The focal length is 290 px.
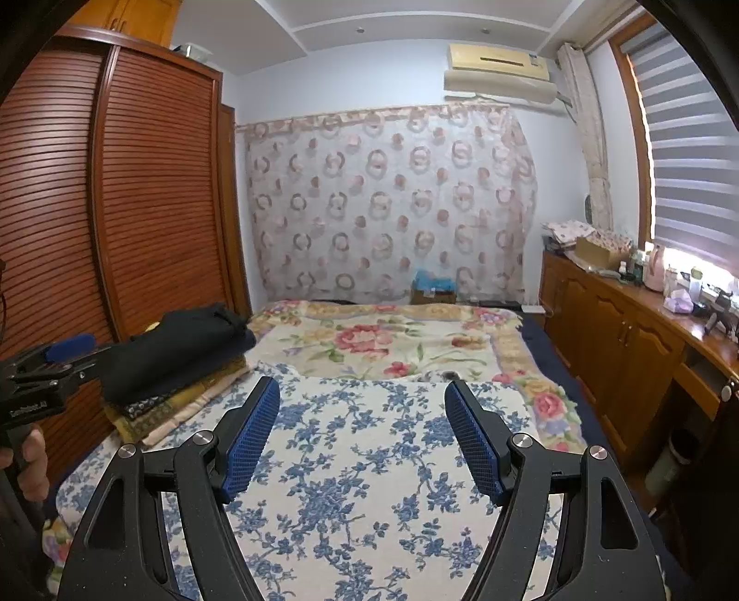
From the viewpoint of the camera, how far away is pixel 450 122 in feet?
5.61

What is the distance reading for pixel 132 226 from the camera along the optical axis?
75.3cm

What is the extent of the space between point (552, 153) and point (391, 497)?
7.882 feet

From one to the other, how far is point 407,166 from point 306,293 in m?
1.30

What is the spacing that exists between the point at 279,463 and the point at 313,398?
0.15 m

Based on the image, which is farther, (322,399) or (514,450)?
(322,399)

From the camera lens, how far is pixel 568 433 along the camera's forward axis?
584 mm

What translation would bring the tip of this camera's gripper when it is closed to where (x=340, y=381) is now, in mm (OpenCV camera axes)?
(-40, 98, 374)

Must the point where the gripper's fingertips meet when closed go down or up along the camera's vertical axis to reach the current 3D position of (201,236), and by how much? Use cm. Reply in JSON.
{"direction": "up", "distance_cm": 36.3}

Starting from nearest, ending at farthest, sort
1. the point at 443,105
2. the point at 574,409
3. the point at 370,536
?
1. the point at 370,536
2. the point at 574,409
3. the point at 443,105

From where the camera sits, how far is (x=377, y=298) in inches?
89.47

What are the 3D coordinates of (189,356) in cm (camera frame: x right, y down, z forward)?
(-28.2, 8.1, 40.3)

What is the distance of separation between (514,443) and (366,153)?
2190 millimetres

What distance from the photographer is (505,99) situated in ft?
5.02

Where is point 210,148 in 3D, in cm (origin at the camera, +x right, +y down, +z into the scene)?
(-75.3, -78.6, 111.5)

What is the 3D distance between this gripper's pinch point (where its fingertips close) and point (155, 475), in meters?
0.10

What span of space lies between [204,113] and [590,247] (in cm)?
224.6

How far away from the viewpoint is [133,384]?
32.3 cm

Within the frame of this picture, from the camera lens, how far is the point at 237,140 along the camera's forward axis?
6.559 feet

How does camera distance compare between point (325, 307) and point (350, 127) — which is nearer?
point (325, 307)

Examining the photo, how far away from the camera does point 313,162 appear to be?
6.537ft

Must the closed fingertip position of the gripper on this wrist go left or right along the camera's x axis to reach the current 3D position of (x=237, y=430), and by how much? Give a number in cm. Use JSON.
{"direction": "left", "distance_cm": 4.2}

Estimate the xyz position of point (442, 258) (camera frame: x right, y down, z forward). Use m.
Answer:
(0.609, -0.363, 2.079)

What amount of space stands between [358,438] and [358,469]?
57mm

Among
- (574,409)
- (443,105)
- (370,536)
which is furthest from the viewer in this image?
(443,105)

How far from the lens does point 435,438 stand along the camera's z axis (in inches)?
14.00
